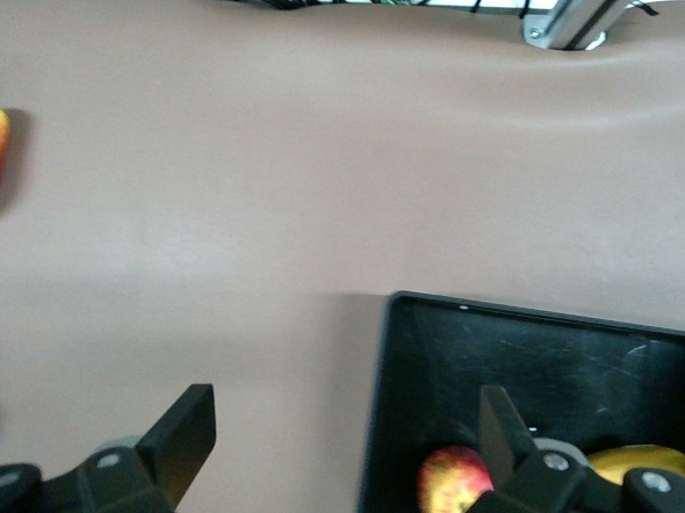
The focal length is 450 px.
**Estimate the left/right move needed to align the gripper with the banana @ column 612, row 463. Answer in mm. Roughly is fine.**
Right: 224 mm

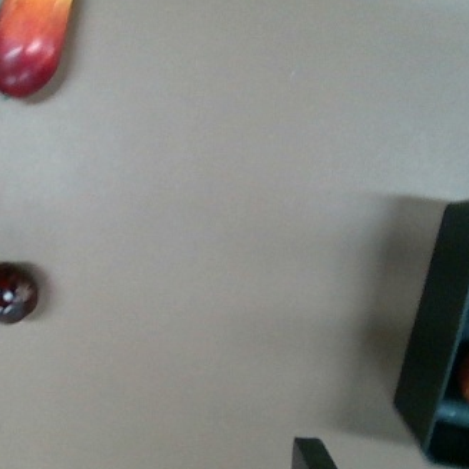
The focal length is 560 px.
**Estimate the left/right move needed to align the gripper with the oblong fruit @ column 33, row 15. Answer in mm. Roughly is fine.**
Left: 107 mm

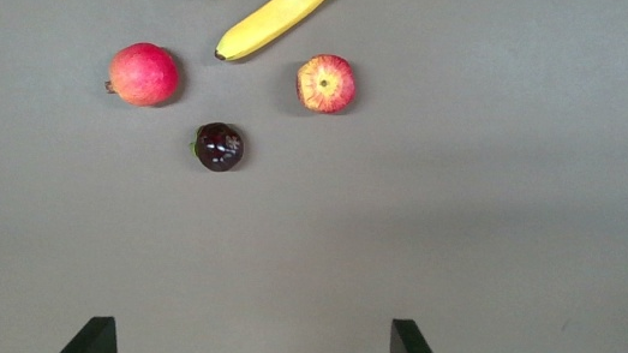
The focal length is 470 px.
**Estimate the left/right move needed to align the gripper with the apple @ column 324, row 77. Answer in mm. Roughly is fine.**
Right: 58 mm

